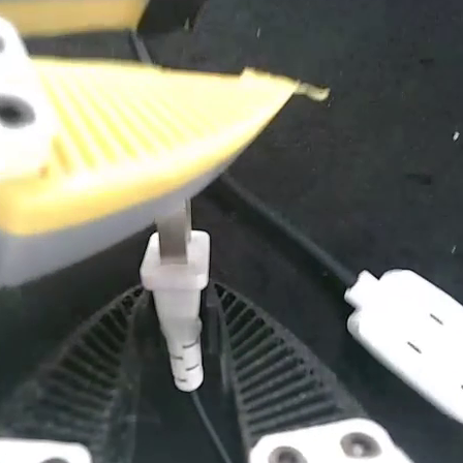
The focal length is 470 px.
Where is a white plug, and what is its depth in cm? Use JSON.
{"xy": [432, 343], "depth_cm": 14.9}
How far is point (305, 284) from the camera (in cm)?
17.1
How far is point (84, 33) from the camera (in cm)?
18.4
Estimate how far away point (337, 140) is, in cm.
18.2
